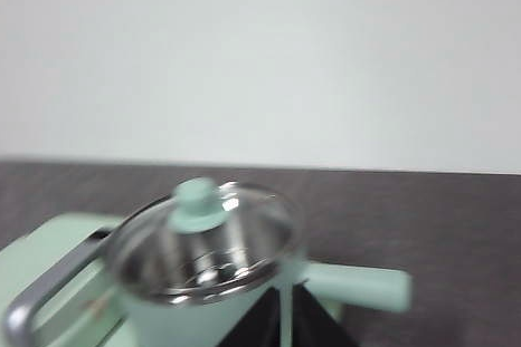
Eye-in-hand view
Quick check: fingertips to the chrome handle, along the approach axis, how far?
I'd say 212 mm.
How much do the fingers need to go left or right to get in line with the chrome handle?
Something like 199 mm to the left.
